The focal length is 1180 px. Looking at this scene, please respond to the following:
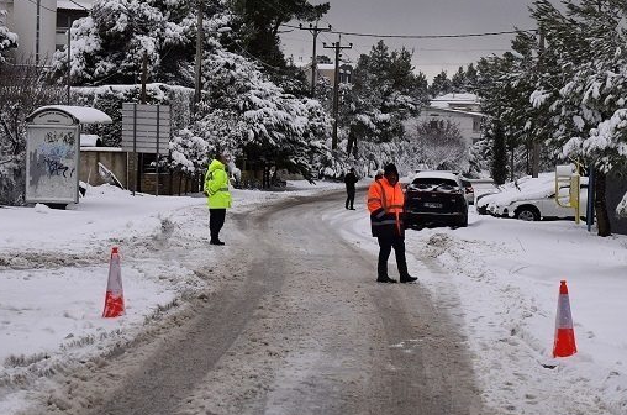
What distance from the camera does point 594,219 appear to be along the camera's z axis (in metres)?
31.6

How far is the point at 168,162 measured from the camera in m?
46.5

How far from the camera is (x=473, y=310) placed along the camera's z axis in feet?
48.0

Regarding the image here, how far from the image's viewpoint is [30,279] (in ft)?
51.7

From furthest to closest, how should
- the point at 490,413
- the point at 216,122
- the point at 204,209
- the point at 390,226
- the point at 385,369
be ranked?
1. the point at 216,122
2. the point at 204,209
3. the point at 390,226
4. the point at 385,369
5. the point at 490,413

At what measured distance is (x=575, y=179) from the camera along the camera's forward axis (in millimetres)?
33249

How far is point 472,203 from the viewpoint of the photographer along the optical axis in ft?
161

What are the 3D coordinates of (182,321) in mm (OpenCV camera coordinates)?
(-1420, 1226, 12853)

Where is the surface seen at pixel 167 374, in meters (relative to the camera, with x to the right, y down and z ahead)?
(-1.20, 1.36, 9.77)

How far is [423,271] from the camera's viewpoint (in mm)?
19680

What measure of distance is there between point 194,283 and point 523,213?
70.8 ft

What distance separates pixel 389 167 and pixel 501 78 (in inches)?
543

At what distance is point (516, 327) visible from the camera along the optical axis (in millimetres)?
13019

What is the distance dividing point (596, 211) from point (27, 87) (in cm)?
1640

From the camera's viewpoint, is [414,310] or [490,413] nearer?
[490,413]

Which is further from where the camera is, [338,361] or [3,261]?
[3,261]

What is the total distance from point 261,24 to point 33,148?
33.8 m

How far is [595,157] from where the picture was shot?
25007 mm

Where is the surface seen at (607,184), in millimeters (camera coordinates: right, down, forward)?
(7856, -618, 31523)

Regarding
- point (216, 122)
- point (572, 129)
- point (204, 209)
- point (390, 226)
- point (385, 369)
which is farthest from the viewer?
point (216, 122)

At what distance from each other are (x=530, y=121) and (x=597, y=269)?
30.1 feet

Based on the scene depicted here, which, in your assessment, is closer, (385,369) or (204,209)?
(385,369)

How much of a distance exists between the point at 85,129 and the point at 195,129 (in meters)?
7.01
